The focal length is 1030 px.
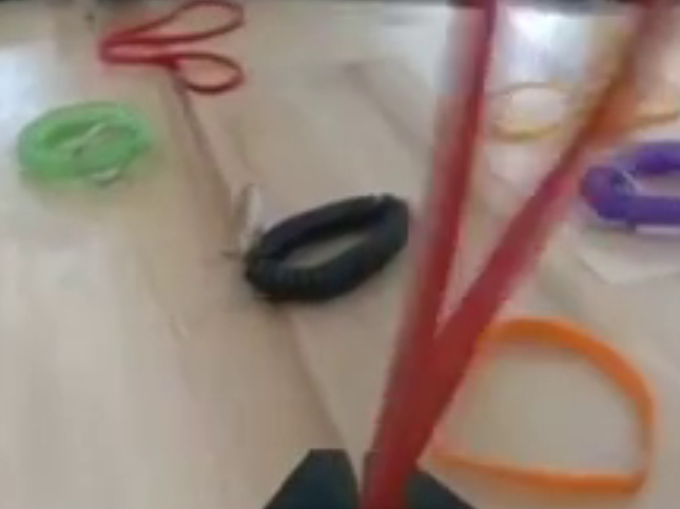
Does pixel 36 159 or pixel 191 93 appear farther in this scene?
pixel 191 93

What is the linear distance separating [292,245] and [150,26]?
20.3cm

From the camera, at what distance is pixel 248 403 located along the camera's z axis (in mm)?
262

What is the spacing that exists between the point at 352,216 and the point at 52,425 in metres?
0.116

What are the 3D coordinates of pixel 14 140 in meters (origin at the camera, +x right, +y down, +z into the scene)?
(-0.123, -0.043, 0.383)

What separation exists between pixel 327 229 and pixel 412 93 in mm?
113

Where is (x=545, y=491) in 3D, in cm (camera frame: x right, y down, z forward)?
(4.7, 5.5, 23.7)

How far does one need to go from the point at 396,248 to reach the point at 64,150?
0.134 meters

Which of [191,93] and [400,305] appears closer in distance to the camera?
[400,305]

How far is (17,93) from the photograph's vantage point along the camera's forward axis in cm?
41.8

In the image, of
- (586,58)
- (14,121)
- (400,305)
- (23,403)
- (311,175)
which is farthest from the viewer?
(586,58)

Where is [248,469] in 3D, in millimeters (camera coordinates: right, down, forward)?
(-22, 51, 242)

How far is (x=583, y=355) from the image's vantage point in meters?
0.277

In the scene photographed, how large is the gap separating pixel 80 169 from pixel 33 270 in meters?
0.056

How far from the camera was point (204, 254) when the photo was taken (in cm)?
31.9

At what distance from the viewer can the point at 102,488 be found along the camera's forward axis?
9.33 inches

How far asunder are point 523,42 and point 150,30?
0.543ft

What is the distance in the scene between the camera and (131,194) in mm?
349

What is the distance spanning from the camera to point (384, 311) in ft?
0.966

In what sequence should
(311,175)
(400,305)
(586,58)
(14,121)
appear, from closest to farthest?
1. (400,305)
2. (311,175)
3. (14,121)
4. (586,58)

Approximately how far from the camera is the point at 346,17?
0.480 meters

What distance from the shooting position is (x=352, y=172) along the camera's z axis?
1.178ft

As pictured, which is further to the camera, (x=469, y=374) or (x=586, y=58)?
(x=586, y=58)
